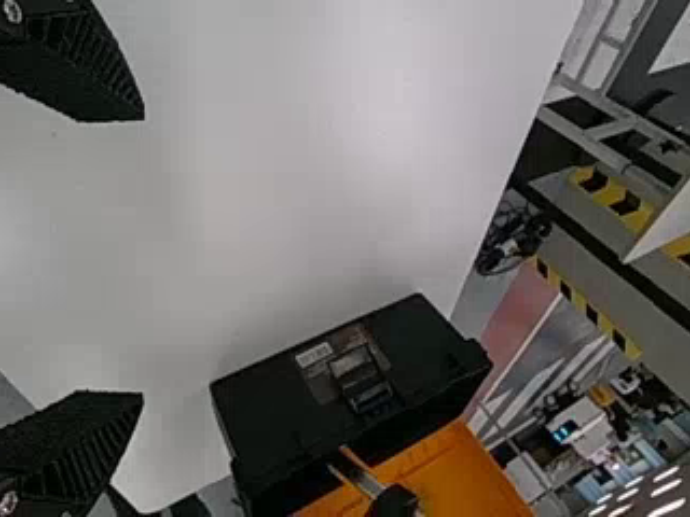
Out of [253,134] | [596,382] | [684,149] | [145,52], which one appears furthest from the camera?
[596,382]

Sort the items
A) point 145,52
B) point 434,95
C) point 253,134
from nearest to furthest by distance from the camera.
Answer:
point 145,52
point 253,134
point 434,95

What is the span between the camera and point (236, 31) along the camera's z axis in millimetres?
296

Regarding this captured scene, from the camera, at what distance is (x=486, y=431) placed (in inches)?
245.33

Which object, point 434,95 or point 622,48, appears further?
point 622,48

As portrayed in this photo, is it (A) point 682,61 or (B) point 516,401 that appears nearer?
(A) point 682,61

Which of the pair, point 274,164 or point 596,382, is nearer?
point 274,164

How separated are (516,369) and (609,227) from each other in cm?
267.7

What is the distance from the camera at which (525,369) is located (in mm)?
4944

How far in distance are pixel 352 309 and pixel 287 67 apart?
1.208ft

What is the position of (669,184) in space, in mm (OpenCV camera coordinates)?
(1403, -324, 2097)

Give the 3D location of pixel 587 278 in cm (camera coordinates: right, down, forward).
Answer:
(132.4, 11.2, 263.5)

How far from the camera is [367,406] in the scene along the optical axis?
0.555 meters

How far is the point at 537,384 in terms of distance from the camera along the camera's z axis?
19.008 feet

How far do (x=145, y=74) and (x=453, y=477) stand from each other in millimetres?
689

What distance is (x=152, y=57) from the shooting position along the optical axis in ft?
0.912

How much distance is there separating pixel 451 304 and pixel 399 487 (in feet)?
1.223

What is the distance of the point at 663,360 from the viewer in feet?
7.904

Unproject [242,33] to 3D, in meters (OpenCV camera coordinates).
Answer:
(-0.067, -0.147, 0.299)

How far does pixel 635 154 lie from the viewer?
216.5 cm

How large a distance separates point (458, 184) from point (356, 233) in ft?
0.454

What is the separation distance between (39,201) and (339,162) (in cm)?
24.2

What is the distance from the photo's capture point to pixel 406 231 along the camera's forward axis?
0.571 m
